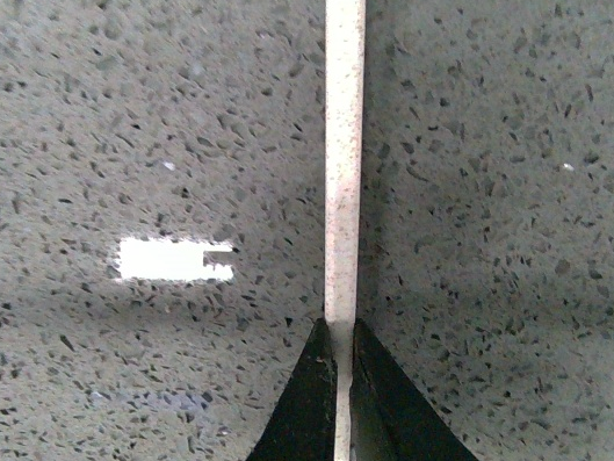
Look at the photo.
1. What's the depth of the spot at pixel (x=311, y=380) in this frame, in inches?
About 3.1 in.
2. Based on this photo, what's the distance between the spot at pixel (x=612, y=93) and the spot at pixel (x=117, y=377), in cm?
About 11.9 cm.
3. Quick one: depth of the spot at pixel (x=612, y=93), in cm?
About 9.0 cm.
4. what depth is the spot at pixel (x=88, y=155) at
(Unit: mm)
About 92 mm.
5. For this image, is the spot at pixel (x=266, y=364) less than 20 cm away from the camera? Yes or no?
Yes.
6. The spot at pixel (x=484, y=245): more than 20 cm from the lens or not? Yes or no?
No.
